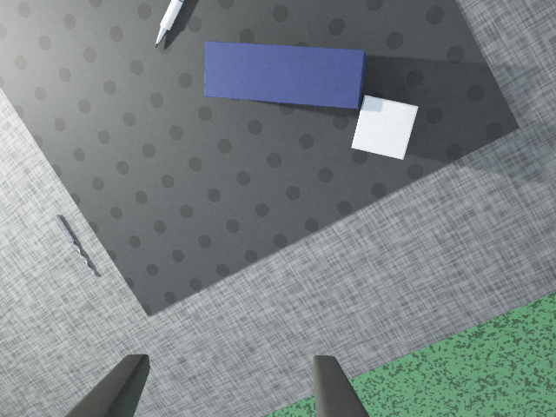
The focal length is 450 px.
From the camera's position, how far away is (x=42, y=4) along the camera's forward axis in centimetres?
38.9

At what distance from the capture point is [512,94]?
0.329m

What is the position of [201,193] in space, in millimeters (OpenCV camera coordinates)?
(-69, -14, 401)

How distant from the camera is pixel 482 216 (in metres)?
0.355

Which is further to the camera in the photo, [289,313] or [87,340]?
[87,340]

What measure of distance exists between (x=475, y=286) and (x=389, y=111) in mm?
168

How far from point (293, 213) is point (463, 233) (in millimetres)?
140

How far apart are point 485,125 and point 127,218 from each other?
12.62 inches

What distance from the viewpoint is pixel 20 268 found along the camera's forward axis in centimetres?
46.8

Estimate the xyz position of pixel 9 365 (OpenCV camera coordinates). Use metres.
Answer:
(-0.304, 0.178, 0.505)

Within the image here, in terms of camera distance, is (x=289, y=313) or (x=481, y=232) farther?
(x=289, y=313)

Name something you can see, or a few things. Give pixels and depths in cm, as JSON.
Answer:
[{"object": "block", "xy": [284, 74], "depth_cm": 31.6}]

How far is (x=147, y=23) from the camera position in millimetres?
373

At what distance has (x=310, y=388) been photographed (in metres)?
0.428

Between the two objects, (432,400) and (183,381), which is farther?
(432,400)

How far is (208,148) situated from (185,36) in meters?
0.094

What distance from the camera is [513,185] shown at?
34.4cm

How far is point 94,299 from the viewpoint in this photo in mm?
457
